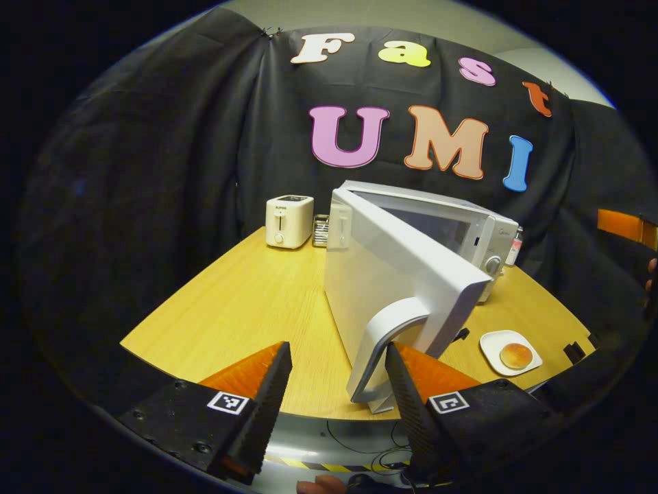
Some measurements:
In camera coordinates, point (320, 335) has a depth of 34 cm.
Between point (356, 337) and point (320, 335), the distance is 10 cm.
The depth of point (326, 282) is 42 cm.
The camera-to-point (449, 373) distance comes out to 8 cm.
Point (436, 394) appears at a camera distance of 7 cm.
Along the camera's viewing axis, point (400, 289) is 16 cm out.
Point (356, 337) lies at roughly 25 cm from the camera.
